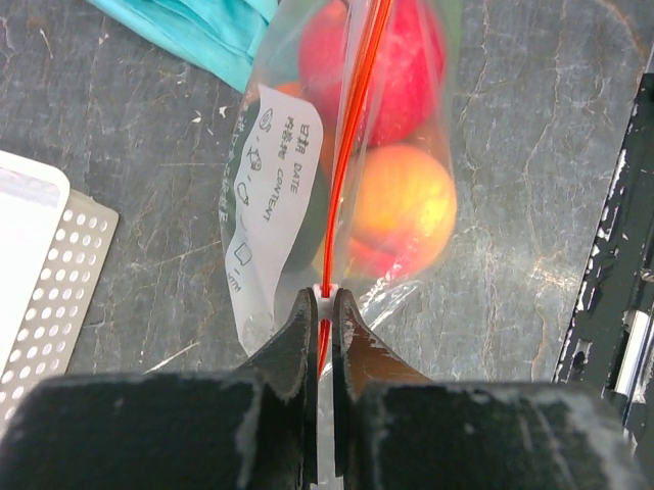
Say how far the surface at (309,199) is from the surface at (69,210). (Unit: mm) About 215 millimetres, straight-line.
Can you estimate how far the surface at (147,355) is from the surface at (577,71), in mm? Looks like 460 millimetres.
distance camera the surface at (577,71)
(Unit: mm) Depth: 361 millimetres.
Kindly provide the distance between the surface at (504,217) and the surface at (161,159). (Unit: mm) Best guess: 311 millimetres.
How far is the surface at (69,210) from me, looking through this camera, in mm? Around 284 millimetres.
Given 600 millimetres, is the surface at (147,355) nearer the camera than that? Write 1 for yes and 0 for no. 1
